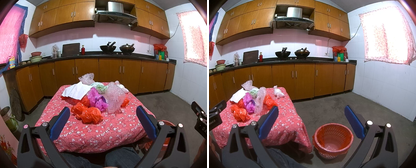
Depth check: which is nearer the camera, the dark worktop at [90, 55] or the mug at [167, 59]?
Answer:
the dark worktop
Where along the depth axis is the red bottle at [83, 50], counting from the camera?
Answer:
approximately 5 feet
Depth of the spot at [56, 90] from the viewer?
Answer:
approximately 4 feet
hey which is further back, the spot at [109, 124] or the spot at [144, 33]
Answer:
the spot at [144, 33]
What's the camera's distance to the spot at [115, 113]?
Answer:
approximately 1 foot
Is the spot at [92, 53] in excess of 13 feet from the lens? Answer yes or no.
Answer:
no
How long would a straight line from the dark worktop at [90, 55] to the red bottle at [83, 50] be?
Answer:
approximately 2 feet
